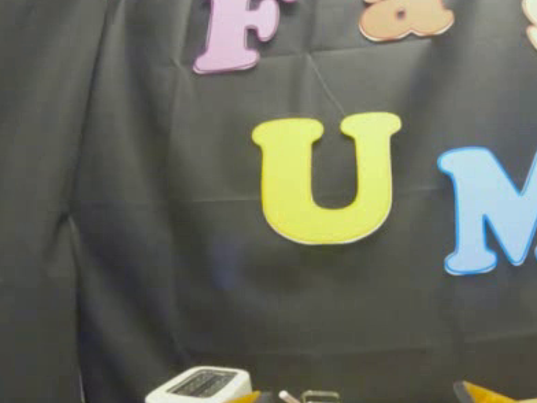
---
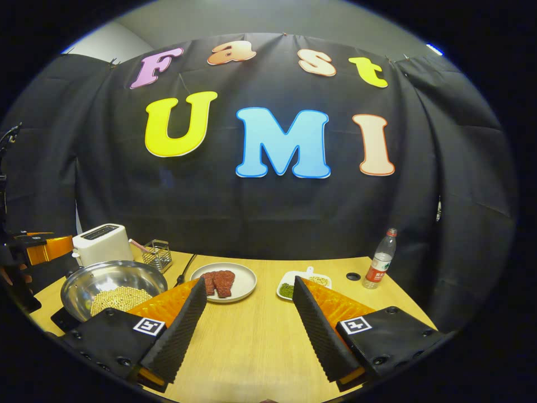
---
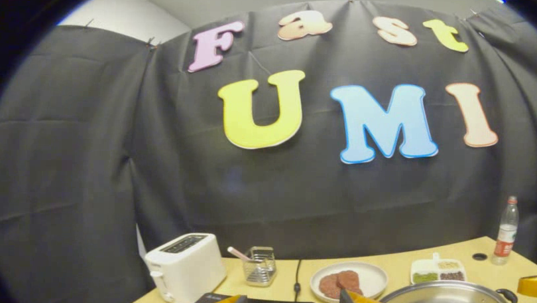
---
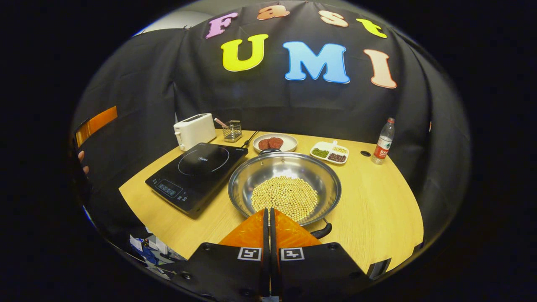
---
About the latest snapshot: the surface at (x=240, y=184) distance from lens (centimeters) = 34.6
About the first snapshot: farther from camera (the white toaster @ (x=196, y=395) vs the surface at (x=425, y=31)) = surface at (x=425, y=31)
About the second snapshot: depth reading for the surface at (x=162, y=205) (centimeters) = 66.0
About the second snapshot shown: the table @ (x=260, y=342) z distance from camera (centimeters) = 27.7
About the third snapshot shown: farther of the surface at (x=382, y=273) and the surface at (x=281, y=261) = surface at (x=281, y=261)
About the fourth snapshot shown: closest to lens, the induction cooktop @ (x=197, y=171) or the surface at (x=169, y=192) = surface at (x=169, y=192)
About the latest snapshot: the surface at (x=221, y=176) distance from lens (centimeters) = 36.5
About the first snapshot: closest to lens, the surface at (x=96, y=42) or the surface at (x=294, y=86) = surface at (x=294, y=86)
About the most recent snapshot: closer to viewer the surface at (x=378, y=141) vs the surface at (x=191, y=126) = surface at (x=378, y=141)
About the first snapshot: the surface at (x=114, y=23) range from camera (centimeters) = 129.4
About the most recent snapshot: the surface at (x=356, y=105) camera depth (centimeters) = 58.4
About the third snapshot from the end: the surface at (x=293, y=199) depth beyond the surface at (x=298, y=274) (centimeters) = 12.0
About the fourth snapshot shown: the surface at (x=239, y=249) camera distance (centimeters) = 6.3
